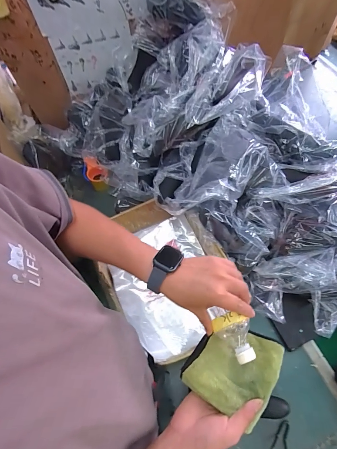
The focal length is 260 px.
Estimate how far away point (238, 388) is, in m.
0.410
